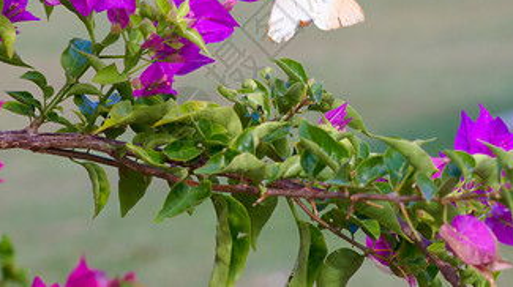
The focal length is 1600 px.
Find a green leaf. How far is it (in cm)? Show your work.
Pixel: (204, 114)
Edge pixels: (168, 112), (240, 120)
Size in the image = sqrt((240 - 168)^2 + (120 - 112)^2) = 72 px
True size ≈ 4.2 cm
Distance from the camera = focal length * true size / size in the image = 1600 * 4.2 / 72 = 93.3 cm
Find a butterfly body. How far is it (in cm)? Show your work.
Pixel: (310, 8)
Edge pixels: (270, 13), (359, 5)
Size in the image = sqrt((359 - 270)^2 + (13 - 5)^2) = 89 px
True size ≈ 5.5 cm
Distance from the camera = focal length * true size / size in the image = 1600 * 5.5 / 89 = 98.9 cm
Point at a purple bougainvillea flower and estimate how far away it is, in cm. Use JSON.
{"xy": [490, 136], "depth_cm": 94.2}
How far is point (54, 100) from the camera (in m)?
0.93
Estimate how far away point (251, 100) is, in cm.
93.7
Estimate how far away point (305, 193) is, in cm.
89.4
